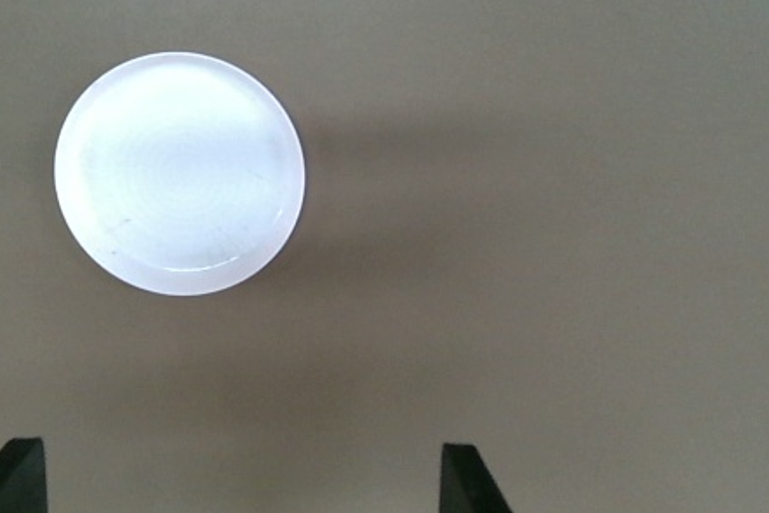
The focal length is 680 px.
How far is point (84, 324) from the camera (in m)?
0.548
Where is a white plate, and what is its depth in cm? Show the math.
Pixel: (178, 167)
Opposite edges: (54, 173), (303, 173)
Size in the image = 303 − 54 = 249 px
Physical size ≈ 18.4 cm
Depth = focal length × physical size ÷ size in the image = 680 × 18.4 ÷ 249 = 50.2 cm
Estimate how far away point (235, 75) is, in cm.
48.7
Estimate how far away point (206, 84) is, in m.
0.497
